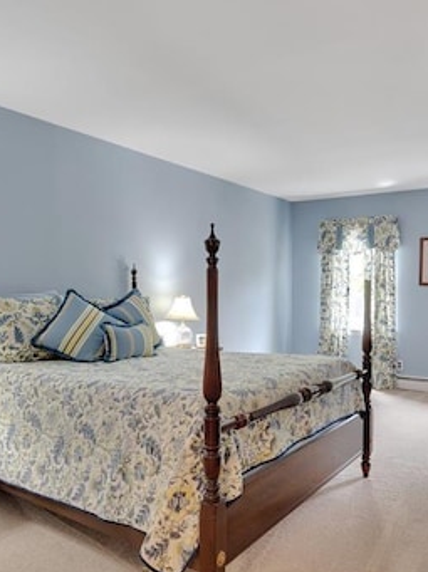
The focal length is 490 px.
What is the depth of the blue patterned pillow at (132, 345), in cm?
336.1
